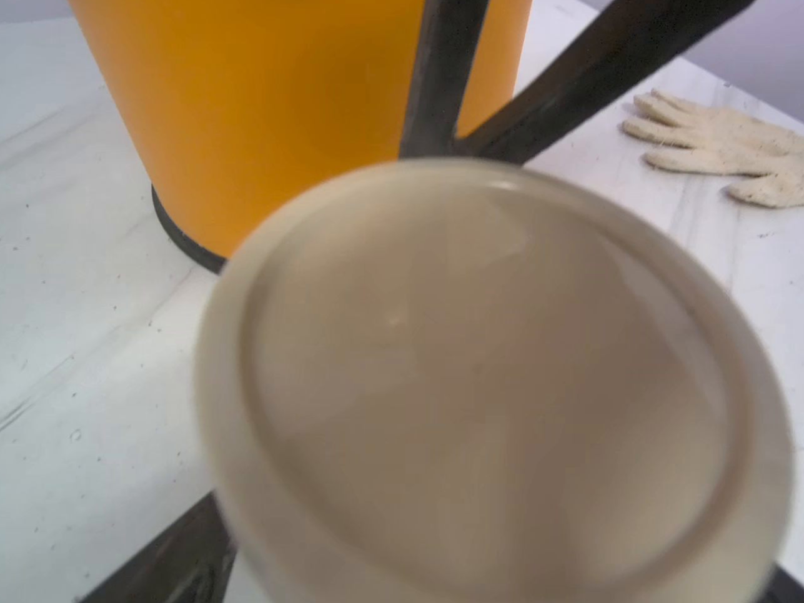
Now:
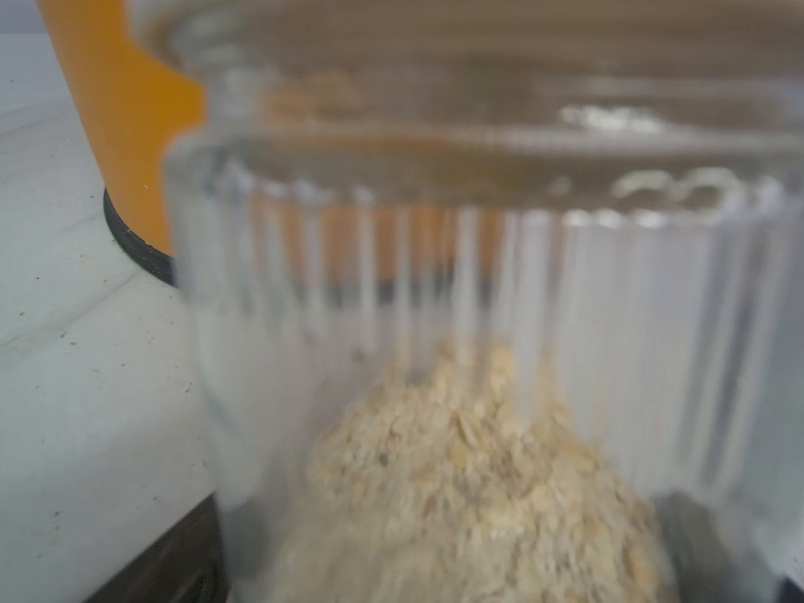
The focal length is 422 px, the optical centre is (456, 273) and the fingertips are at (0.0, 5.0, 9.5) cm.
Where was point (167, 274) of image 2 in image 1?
[217, 269]
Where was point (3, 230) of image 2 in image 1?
[80, 236]
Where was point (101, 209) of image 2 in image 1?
[152, 209]
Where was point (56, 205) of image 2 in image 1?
[115, 208]
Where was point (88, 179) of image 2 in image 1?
[136, 180]
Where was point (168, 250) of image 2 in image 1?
[217, 251]
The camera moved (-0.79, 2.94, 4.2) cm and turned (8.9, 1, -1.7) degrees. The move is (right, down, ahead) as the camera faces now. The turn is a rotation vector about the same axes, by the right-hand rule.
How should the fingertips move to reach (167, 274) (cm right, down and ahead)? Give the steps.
In image 1: (217, 269)
Lens distortion: small
Without the rotation = (217, 269) rotated by (-8.9, -1, 1.7) degrees = (204, 328)
Disparity in y = 328 - 274 = 54 px
Pixels from centre = 328 - 273 = 55 px
Depth = (focal length * move down - pixels from centre * move ahead) / disparity = (422 * 2.94 - 55 * 4.2) / 54 = (1240.68 - 231) / 54 = 1009.68 / 54 = 18.7 cm
Right of the camera = (x - centre x) * depth / focal length = (167 - 456) * 18.7 / 422 = -12.8 cm
Down from the camera = (y - centre y) * depth / focal length = (274 - 273) * 18.7 / 422 = 0.0 cm
From the fingertips = (right, down, depth) - fingertips = (-12.8, 0.0, 18.7) - (0.0, 5.0, 9.5) = (-12.8, -5.0, 9.2) cm
Between the fingers? no
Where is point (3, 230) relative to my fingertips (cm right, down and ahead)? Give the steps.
In image 1: (80, 236)
Lens distortion: small
Without the rotation = (80, 236) rotated by (-8.9, -1, 1.7) degrees = (68, 290)
Disparity in x = 68 - 3 = 65 px
Pixels from centre = 68 - 456 = -388 px
Depth = (focal length * move right - pixels from centre * move ahead) / disparity = (422 * (-0.79) - (-388) * 4.2) / 65 = (-333.38 - (-1629.6)) / 65 = 1296.22 / 65 = 19.9 cm
Right of the camera ~ -21.5 cm
Down from the camera ~ -1.9 cm
From the fingertips = (right, down, depth) - fingertips = (-21.5, -1.9, 19.9) - (0.0, 5.0, 9.5) = (-21.5, -6.9, 10.4) cm
Between the fingers? no
